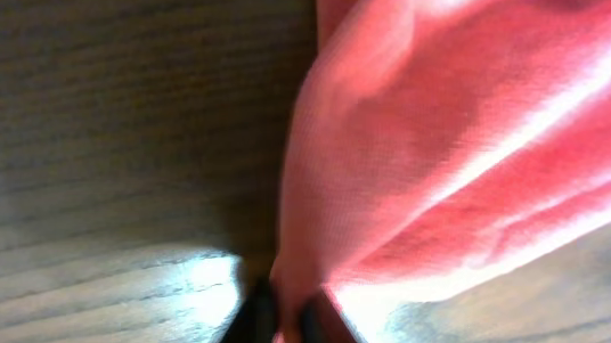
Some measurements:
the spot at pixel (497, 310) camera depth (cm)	15.1
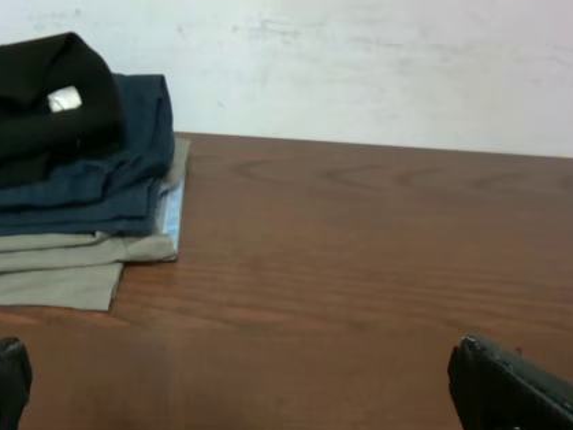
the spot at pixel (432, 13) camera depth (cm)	55.7
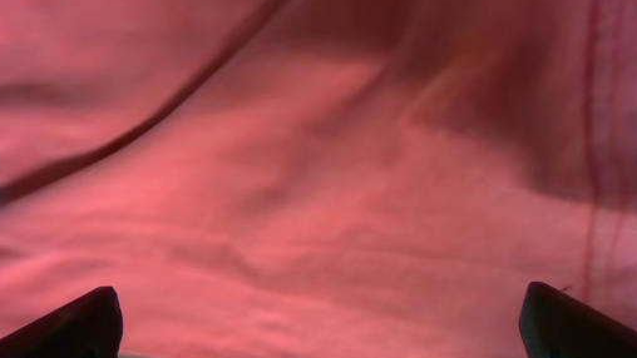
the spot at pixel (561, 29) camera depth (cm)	11.4
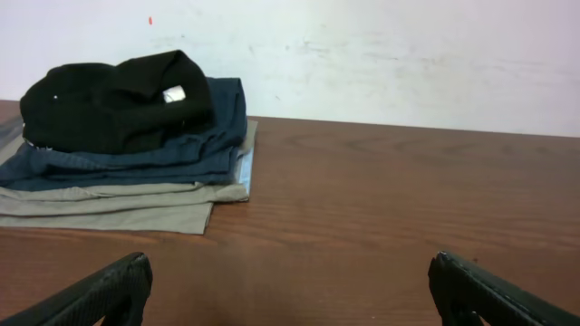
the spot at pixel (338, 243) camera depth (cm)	33.1
